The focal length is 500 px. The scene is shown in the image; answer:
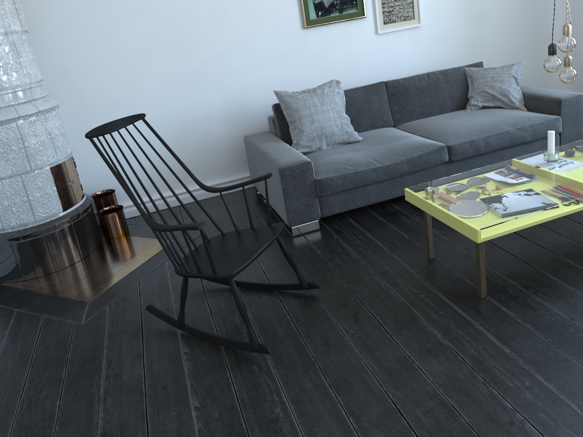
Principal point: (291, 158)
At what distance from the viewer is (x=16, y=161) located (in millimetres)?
3049

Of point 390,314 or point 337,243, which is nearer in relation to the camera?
point 390,314

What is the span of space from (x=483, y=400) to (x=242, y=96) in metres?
2.88

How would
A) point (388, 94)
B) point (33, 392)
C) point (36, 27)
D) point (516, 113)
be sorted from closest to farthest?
1. point (33, 392)
2. point (36, 27)
3. point (516, 113)
4. point (388, 94)

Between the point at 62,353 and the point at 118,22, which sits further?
the point at 118,22

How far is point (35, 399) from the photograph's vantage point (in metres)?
2.12

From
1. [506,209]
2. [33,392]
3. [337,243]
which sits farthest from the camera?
[506,209]

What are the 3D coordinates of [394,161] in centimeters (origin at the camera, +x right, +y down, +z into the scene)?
(68, 2, 330)

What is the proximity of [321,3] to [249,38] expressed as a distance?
2.19 feet

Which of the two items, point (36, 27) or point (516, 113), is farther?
point (516, 113)

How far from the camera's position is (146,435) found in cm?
184

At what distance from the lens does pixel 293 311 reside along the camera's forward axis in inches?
96.2

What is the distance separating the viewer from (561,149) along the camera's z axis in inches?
456

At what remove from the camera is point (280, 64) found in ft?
13.4

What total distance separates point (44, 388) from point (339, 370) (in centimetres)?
128

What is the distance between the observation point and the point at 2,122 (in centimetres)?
297

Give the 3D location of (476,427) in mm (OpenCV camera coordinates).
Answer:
(612, 889, 1661)

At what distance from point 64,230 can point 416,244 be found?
223 centimetres

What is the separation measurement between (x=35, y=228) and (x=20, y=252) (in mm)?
176

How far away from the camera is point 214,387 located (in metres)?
2.02

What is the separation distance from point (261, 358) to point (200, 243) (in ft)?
4.35

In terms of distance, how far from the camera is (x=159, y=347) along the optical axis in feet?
7.64

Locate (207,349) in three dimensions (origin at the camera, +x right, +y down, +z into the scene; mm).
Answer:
(-380, 861, 2267)
